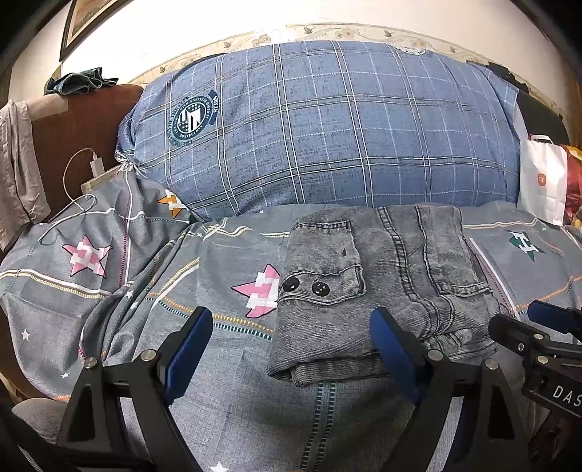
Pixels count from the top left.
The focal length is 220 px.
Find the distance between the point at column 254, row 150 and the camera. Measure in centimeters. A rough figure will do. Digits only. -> 46
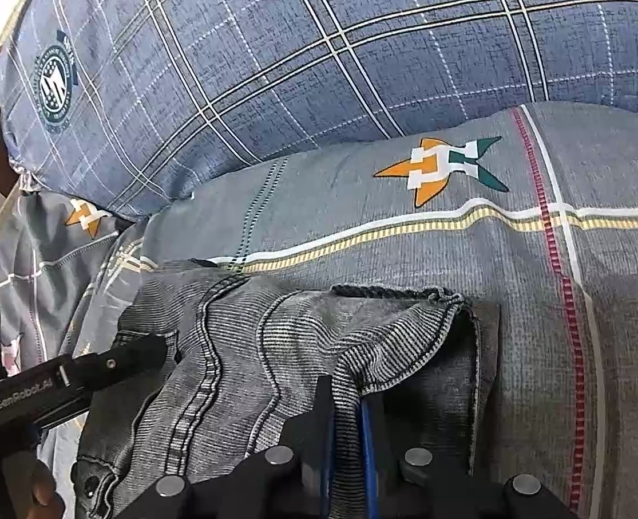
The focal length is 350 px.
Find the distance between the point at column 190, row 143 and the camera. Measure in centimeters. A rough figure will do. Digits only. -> 38
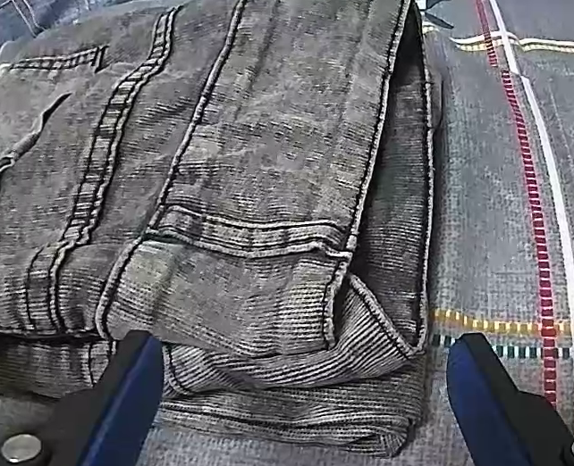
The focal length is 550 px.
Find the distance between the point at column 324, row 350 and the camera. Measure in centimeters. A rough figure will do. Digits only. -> 15
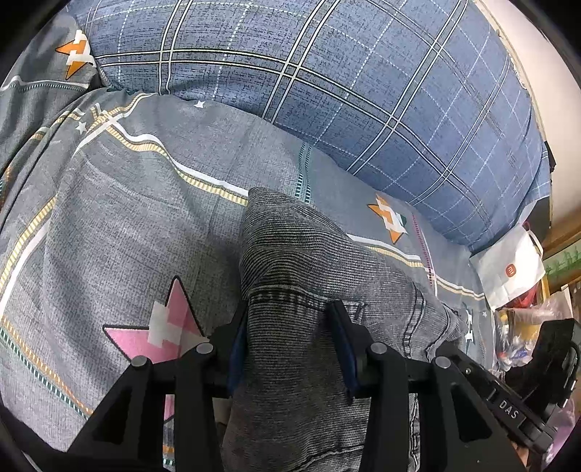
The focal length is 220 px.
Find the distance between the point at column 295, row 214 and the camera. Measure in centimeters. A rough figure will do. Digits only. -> 13
